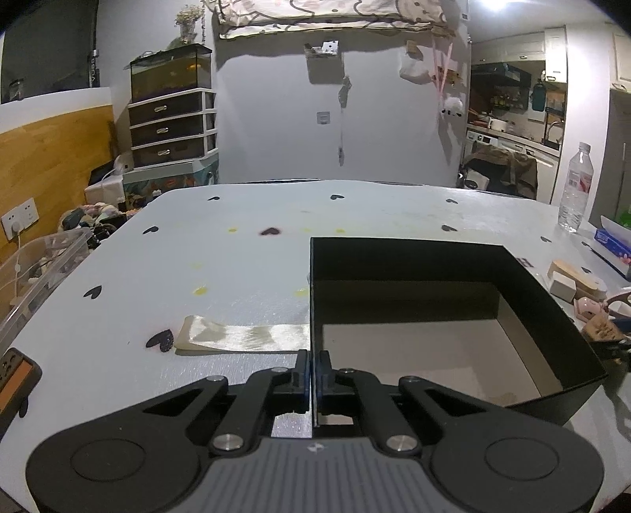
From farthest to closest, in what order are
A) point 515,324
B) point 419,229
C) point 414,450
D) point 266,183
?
point 266,183 → point 419,229 → point 515,324 → point 414,450

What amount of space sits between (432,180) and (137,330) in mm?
1350

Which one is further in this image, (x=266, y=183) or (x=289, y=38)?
(x=289, y=38)

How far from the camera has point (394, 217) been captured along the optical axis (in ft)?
1.572

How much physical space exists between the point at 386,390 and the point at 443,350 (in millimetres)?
169

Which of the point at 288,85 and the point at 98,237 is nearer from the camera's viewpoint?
the point at 98,237

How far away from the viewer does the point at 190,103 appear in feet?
2.829

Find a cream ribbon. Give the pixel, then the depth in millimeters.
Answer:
[241,339], 243 millimeters

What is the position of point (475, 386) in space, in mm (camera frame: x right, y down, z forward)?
(127, 79, 200)

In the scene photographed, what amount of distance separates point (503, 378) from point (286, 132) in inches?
48.58

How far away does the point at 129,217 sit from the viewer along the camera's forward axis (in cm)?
87.3

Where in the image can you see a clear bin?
[36,272]

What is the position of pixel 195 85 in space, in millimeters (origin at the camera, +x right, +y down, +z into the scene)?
(-444, -750, 837)

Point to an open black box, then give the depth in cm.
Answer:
(552, 312), 18.9 cm

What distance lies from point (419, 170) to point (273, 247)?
1.107 m

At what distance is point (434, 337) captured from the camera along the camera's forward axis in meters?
0.244

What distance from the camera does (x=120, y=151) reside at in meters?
1.106

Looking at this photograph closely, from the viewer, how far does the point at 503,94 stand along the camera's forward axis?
2.302 metres

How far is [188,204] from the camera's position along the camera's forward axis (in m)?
0.540

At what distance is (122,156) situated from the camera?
100.7 centimetres
